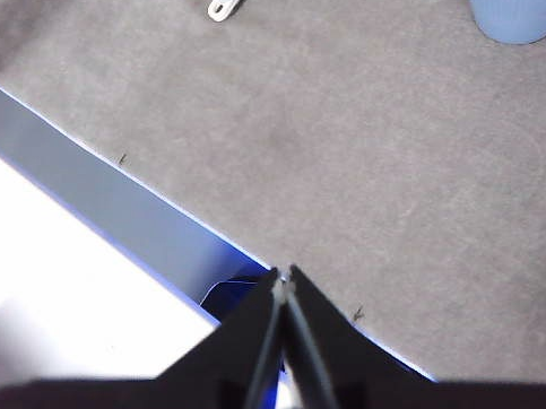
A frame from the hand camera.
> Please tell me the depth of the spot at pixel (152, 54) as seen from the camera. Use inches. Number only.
16.3
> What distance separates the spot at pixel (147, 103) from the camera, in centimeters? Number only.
40.5
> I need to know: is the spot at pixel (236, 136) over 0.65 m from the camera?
No.
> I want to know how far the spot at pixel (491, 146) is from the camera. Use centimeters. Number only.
31.3
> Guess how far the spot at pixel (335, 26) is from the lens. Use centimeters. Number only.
36.6
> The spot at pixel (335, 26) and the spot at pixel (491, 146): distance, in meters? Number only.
0.141
